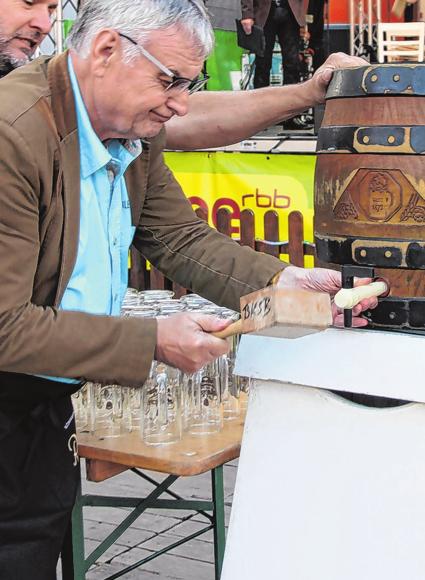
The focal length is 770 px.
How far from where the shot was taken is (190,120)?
231cm

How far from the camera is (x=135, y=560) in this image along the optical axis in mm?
3007

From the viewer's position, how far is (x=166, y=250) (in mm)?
1882

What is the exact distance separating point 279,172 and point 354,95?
3170mm

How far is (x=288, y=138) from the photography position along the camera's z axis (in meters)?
5.65

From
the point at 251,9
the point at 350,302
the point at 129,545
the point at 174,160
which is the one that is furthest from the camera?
the point at 251,9

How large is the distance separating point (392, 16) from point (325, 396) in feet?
34.4

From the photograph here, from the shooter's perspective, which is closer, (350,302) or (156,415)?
(350,302)

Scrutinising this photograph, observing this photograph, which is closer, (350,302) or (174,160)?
(350,302)

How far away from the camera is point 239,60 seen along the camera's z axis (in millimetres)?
9688

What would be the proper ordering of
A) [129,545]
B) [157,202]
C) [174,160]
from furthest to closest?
1. [174,160]
2. [129,545]
3. [157,202]

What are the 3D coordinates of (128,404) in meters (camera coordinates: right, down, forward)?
(-0.21, 0.29, 1.94)

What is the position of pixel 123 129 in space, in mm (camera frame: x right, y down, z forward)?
(-172, -310, 1484)

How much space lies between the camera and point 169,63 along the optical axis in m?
1.42

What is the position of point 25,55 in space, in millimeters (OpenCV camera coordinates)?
(-512, -646, 2109)

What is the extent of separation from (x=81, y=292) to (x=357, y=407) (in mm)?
560

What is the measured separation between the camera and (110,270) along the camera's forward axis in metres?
1.54

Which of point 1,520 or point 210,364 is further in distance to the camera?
point 210,364

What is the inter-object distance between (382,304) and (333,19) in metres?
11.2

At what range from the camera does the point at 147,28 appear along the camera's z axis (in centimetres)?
139

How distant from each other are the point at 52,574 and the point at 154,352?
23.4 inches

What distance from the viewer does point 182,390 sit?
1906mm

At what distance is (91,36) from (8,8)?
0.74 metres
